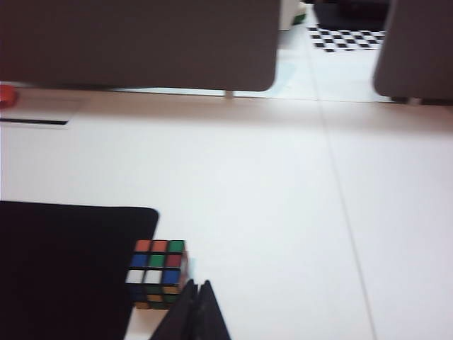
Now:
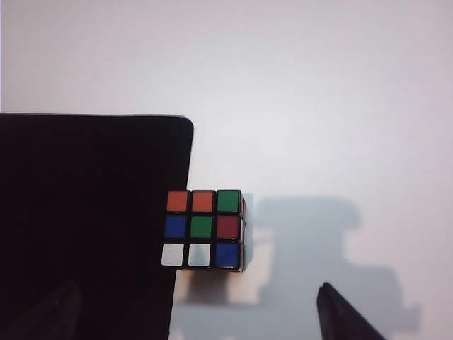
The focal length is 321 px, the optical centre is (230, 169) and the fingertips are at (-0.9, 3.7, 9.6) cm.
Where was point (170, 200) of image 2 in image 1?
[138, 245]
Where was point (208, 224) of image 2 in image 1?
[161, 259]
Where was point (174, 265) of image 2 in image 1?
[135, 283]
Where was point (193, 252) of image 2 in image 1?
[149, 275]
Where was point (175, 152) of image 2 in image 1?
[143, 230]
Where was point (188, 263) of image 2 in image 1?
[145, 281]
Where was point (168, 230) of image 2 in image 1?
[133, 262]
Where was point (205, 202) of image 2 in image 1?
[161, 246]
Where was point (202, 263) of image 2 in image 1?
[154, 281]
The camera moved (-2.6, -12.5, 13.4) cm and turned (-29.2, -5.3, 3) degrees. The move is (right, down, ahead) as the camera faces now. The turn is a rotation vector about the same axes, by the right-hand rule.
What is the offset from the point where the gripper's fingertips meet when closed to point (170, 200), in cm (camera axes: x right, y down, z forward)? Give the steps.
Same point in image 1: (138, 245)
Lens distortion: small
With the camera's turn undone = (138, 245) rotated by (29.2, 5.3, -3) degrees = (169, 82)
Disparity in y = 82 - 200 = -118 px
Pixels from centre = 82 - 169 = -87 px
Depth = (focal length * move down - pixels from centre * move ahead) / disparity = (321 * (-12.5) - (-87) * 13.4) / (-118) = (-4012.5 - (-1165.8)) / (-118) = -2846.7 / (-118) = 24.1 cm
Right of the camera = (x - centre x) * depth / focal length = (170 - 230) * 24.1 / 321 = -4.5 cm
Down from the camera = (y - centre y) * depth / focal length = (200 - 169) * 24.1 / 321 = 2.3 cm
From the fingertips = (right, down, depth) - fingertips = (-4.5, 2.3, 24.1) - (-0.9, 3.7, 9.6) = (-3.6, -1.4, 14.5) cm
Between the fingers? no
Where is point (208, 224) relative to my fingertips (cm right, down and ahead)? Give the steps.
Same point in image 1: (161, 259)
Lens distortion: small
With the camera's turn undone = (161, 259) rotated by (29.2, 5.3, -3) degrees = (193, 94)
Disparity in y = 94 - 224 = -130 px
Pixels from centre = 94 - 169 = -75 px
Depth = (focal length * move down - pixels from centre * move ahead) / disparity = (321 * (-12.5) - (-75) * 13.4) / (-130) = (-4012.5 - (-1005)) / (-130) = -3007.5 / (-130) = 23.1 cm
Right of the camera = (x - centre x) * depth / focal length = (208 - 230) * 23.1 / 321 = -1.6 cm
Down from the camera = (y - centre y) * depth / focal length = (224 - 169) * 23.1 / 321 = 4.0 cm
From the fingertips = (right, down, depth) - fingertips = (-1.6, 4.0, 23.1) - (-0.9, 3.7, 9.6) = (-0.7, 0.3, 13.5) cm
Between the fingers? no
